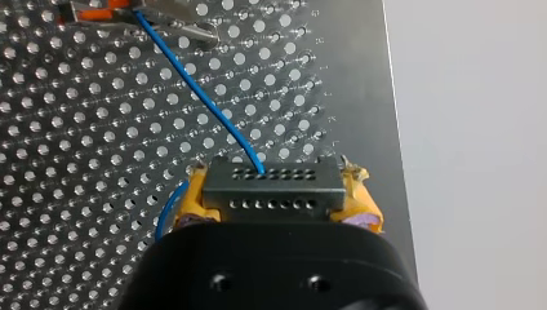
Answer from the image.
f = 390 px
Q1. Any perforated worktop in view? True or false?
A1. True

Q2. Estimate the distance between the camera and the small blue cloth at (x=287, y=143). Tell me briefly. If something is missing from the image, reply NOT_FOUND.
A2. NOT_FOUND

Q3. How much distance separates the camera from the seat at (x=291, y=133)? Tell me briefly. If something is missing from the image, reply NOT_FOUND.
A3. NOT_FOUND

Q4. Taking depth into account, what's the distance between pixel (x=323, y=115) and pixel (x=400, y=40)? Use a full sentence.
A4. In the real scene, pixel (x=323, y=115) and pixel (x=400, y=40) are separated by 8 cm, point to point.

